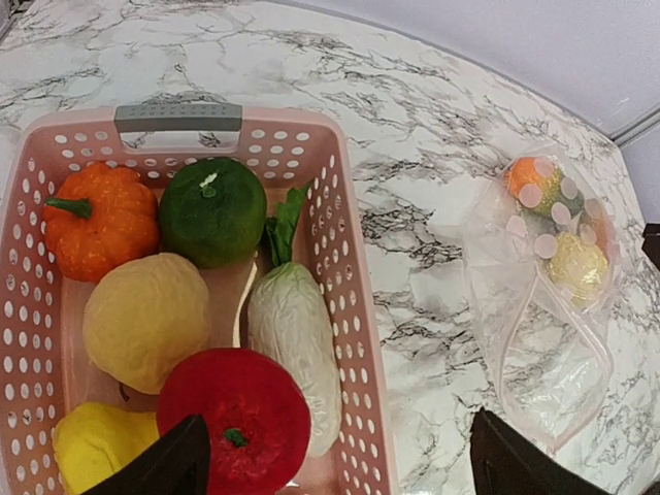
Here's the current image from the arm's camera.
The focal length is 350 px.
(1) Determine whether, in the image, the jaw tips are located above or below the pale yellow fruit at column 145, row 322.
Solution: Below
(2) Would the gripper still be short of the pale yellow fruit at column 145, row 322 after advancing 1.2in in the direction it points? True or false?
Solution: True
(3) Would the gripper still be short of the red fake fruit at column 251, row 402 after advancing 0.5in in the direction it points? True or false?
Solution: True
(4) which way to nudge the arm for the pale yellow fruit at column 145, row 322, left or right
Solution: Left
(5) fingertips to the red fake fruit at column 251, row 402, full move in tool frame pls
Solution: Left 3.6cm, down 2.3cm, forward 3.3cm
